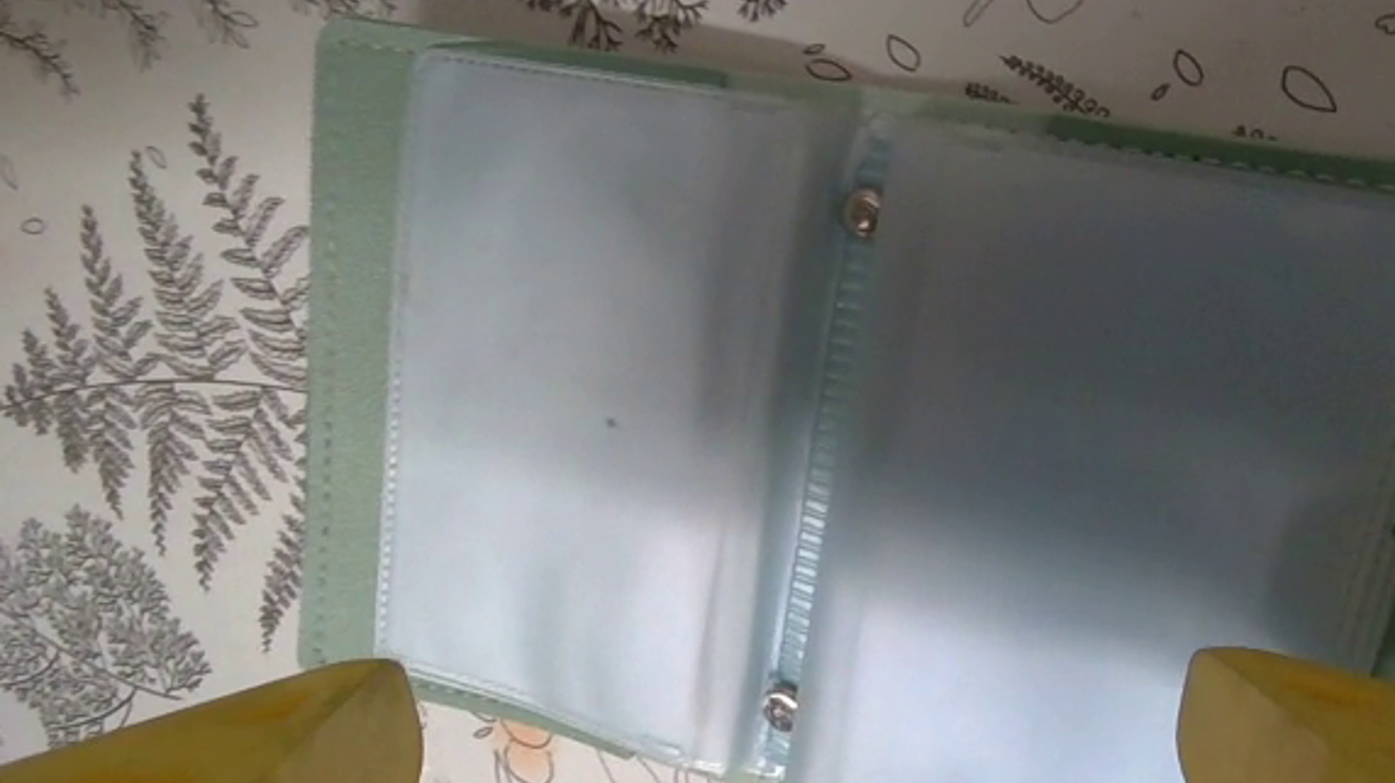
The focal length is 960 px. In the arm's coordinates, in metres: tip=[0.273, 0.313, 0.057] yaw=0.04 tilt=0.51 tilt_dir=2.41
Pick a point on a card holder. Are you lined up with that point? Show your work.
Card holder: at (847, 445)
Spot straight below the gripper: (889, 590)
Gap right in the picture ≈ -0.005 m
Gap up in the picture ≈ 0.018 m
Picture right, in the arm's axes = (cos(yaw), sin(yaw)) = (cos(0.04), sin(0.04)) = (0.999, 0.040)
Picture up, in the arm's axes = (-sin(yaw), cos(yaw)) = (-0.040, 0.999)
Move = gap right * picture right + gap up * picture up = -0.005 * (0.999, 0.040) + 0.018 * (-0.040, 0.999) = (-0.006, 0.018) m
Goal = tip + move = (0.273, 0.313) + (-0.006, 0.018) = (0.267, 0.331) m
Distance to move = sqrt((-0.006)^2 + 0.018^2) = 0.019 m
Lined up (within 0.02 m)? 0.019 < 0.02, so yes
